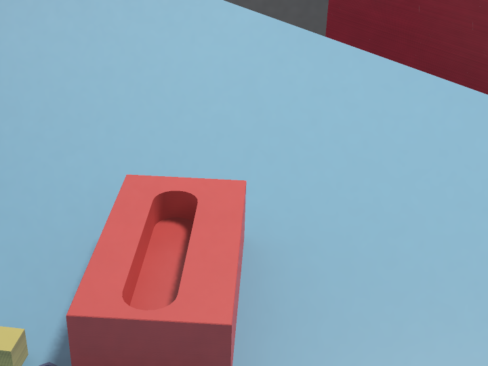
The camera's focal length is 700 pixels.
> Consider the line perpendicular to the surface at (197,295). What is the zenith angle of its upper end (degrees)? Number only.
0
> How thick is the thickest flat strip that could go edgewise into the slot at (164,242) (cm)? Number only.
3.7
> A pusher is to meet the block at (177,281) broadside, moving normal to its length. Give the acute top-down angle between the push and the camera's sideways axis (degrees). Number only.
2
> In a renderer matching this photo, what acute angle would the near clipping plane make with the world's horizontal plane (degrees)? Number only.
62
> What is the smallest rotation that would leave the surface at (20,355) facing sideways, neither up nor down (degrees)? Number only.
0
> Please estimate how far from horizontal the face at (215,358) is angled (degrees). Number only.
90
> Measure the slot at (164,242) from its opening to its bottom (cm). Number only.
2.6
